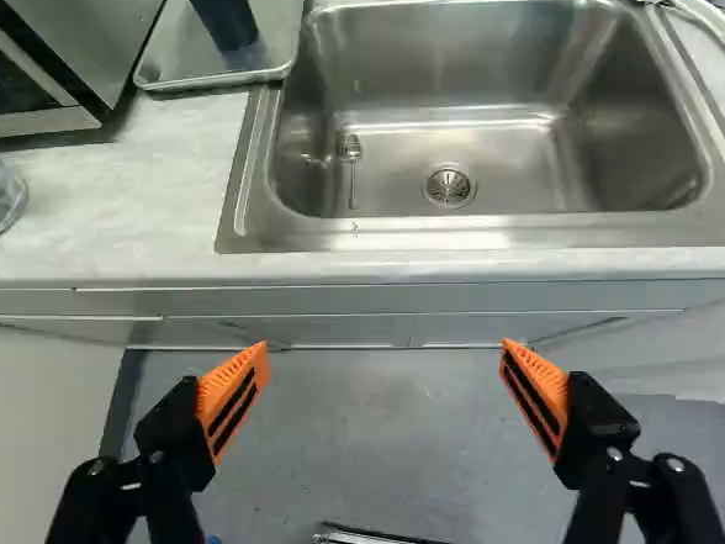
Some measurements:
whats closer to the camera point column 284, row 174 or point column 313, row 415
Point column 284, row 174 is closer to the camera.

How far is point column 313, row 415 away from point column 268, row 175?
Approximately 37 inches.

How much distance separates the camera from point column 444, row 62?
Close to 22 inches.

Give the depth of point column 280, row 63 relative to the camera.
Point column 280, row 63 sits about 16 inches away.

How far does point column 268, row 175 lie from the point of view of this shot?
Point column 268, row 175 sits about 15 inches away.

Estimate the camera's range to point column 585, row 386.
It's 5 inches away.

